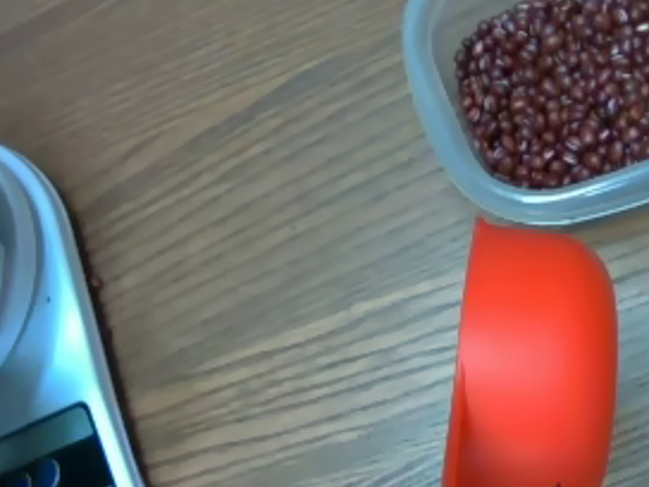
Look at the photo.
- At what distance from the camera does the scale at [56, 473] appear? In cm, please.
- It's 35.5 centimeters away.
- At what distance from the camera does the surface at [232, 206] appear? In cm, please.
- Close to 38.1 centimeters.
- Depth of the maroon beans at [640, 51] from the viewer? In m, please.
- About 0.284 meters from the camera.
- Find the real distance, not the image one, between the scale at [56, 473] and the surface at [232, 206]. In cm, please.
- They're about 13.9 centimeters apart.
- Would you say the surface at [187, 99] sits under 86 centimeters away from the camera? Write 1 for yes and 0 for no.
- 1
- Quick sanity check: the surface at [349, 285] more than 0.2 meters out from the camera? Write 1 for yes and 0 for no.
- 1
